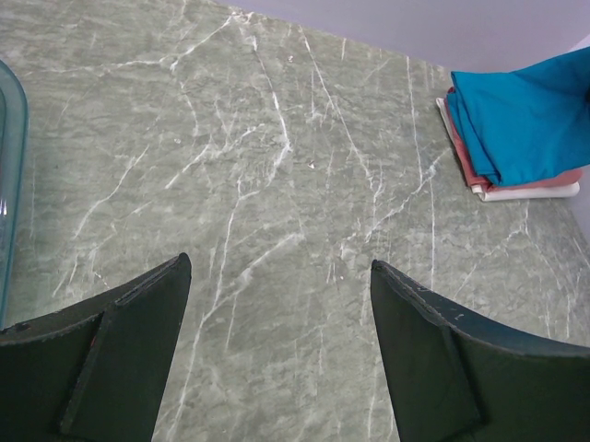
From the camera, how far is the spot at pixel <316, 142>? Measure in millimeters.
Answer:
519 millimeters, roughly.
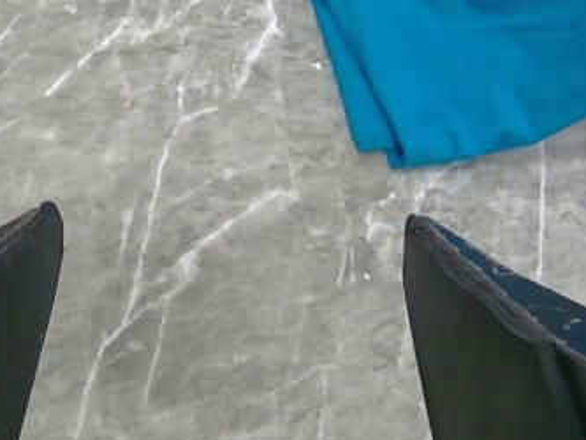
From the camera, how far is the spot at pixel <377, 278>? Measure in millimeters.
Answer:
459 millimeters, roughly.
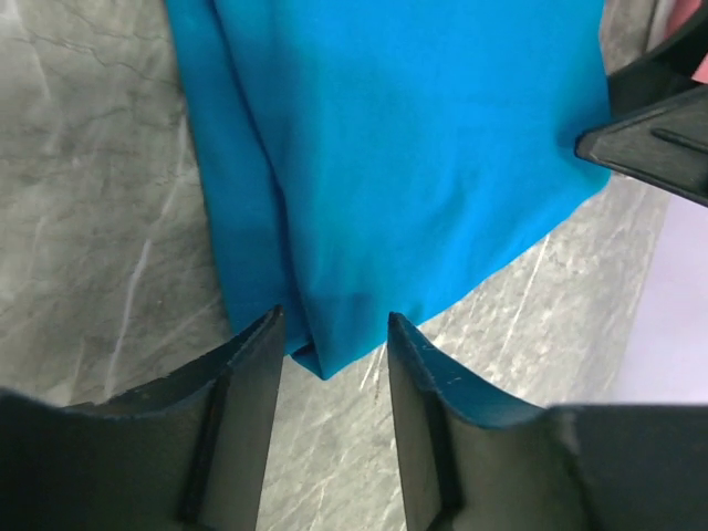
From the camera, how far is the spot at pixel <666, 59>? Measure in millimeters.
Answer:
262 millimeters, roughly.
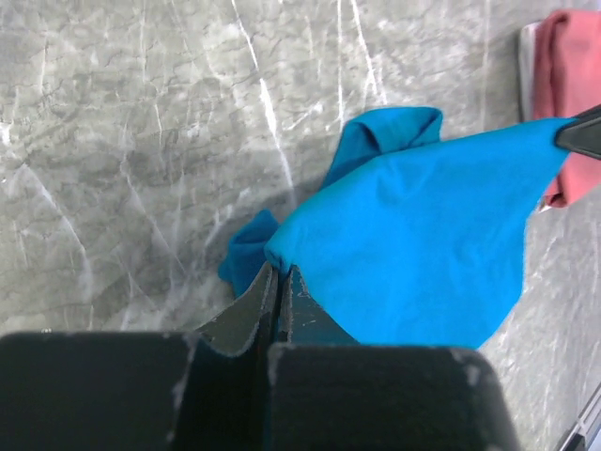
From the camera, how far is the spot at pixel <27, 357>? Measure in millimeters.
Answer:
32 millimeters, roughly.
